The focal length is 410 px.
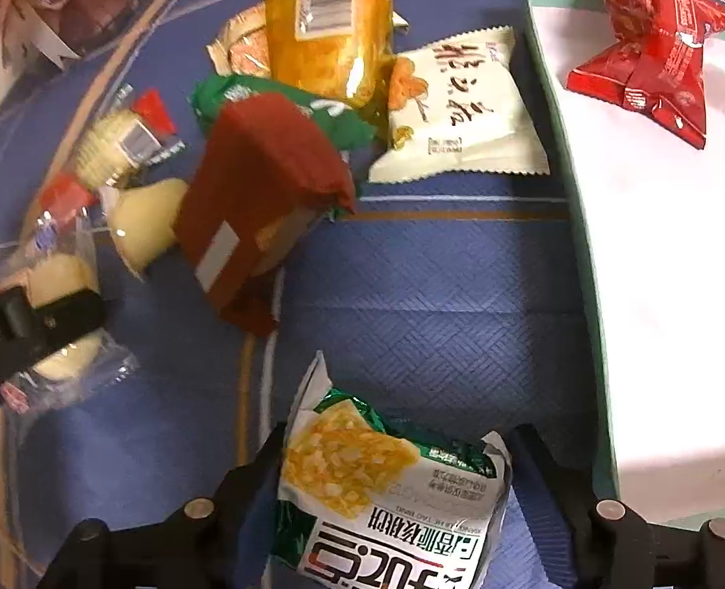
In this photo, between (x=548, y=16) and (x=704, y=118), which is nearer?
(x=704, y=118)

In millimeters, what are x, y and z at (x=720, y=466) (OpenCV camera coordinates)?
(126, 60, 91)

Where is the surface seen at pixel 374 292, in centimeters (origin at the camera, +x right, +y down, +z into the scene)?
(0.4, -0.1, 14.6)

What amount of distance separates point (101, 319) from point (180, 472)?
7.3cm

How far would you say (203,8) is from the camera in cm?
26.3

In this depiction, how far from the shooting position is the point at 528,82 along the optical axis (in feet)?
0.517

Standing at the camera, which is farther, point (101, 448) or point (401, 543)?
point (101, 448)

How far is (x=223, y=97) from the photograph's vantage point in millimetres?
137

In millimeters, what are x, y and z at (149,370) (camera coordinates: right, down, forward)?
(-96, 32, 161)

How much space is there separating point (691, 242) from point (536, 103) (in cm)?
8.9

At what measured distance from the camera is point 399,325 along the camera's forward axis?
140 millimetres

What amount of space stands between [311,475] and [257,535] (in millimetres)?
21

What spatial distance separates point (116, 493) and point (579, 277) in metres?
0.219

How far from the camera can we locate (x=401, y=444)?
3.61 inches

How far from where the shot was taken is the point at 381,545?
0.081 meters

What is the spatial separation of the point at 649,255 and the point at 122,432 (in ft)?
0.766

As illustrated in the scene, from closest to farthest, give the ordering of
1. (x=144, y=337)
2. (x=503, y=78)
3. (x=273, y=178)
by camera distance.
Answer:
(x=273, y=178) → (x=503, y=78) → (x=144, y=337)

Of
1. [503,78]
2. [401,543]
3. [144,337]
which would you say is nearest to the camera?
[401,543]

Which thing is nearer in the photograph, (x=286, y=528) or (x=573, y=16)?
(x=286, y=528)

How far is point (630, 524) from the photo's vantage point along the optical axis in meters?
0.058

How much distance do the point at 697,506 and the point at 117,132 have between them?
315 millimetres

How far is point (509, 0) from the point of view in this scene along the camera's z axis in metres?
0.183

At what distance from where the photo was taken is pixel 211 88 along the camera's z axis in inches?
5.51
